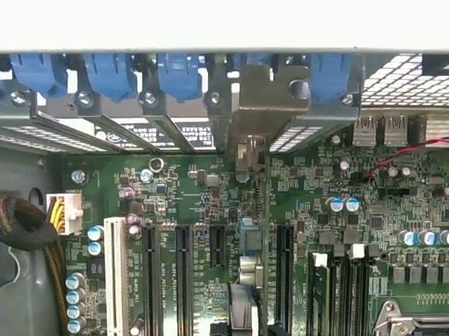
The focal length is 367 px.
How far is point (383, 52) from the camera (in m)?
0.074
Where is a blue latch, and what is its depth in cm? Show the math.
Position in the image: (109, 78)
Edges: (89, 80), (132, 72)
Apparent size = √((132 - 89)² + (80 - 72)²) = 44 px
Actual size ≈ 1.2 cm
Distance from the camera = focal length × actual size / apparent size = 367 × 1.2 / 44 = 10.0 cm
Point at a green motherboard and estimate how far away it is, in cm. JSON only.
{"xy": [184, 200], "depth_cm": 22.3}
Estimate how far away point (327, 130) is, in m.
0.136
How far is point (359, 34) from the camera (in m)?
0.072
